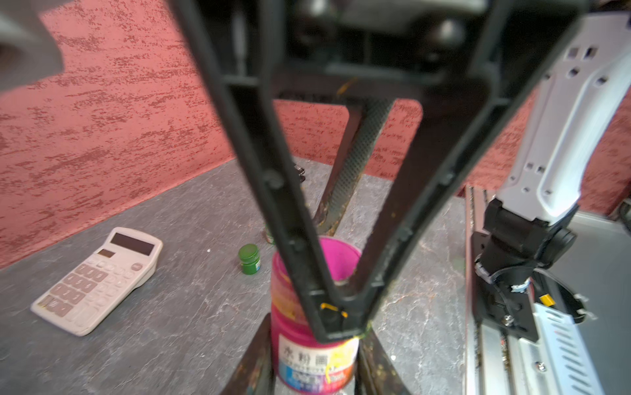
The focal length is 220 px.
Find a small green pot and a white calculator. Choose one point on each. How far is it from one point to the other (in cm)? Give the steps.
Small green pot: at (249, 257), depth ≈ 36.5 cm
White calculator: at (99, 280), depth ≈ 34.3 cm
Offset across the image ≈ 22.9 cm
Depth offset = 36.5 - 34.3 = 2.2 cm
Straight-line distance = sqrt(offset across the image^2 + depth offset^2) = sqrt(22.9^2 + 2.2^2) = 23.0 cm
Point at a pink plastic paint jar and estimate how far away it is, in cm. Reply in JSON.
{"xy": [317, 359], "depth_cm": 6.5}
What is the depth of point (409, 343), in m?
0.293
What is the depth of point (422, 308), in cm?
33.4
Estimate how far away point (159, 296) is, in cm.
34.7
